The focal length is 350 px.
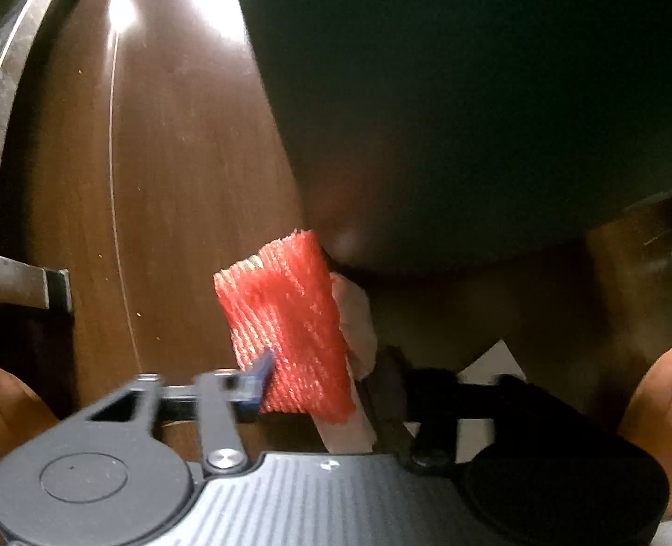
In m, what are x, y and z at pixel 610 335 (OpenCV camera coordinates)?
(0.206, 0.047, 0.199)

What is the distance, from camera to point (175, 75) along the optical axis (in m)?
0.23

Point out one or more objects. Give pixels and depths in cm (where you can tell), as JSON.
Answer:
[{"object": "red foam mesh sleeve", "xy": [286, 321]}, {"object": "brown wooden floor", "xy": [169, 171], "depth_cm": 21.3}]

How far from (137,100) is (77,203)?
0.10 metres

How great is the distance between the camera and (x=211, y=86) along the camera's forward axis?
22.4 centimetres

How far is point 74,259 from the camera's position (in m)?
0.20

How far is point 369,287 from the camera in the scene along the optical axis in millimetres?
201

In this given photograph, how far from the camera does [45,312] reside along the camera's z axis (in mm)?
175

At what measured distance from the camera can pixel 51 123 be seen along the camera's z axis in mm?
222

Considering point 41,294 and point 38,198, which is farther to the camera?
point 38,198

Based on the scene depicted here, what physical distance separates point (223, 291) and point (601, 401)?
0.27m

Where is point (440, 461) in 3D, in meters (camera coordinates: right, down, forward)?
(0.021, 0.037, 0.059)

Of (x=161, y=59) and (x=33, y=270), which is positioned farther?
(x=161, y=59)

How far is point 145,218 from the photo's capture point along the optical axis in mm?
208

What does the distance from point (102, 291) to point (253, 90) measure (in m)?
0.18

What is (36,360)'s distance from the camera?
190 millimetres

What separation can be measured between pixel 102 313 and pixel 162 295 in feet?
0.17

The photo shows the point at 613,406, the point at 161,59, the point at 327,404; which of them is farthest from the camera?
the point at 161,59
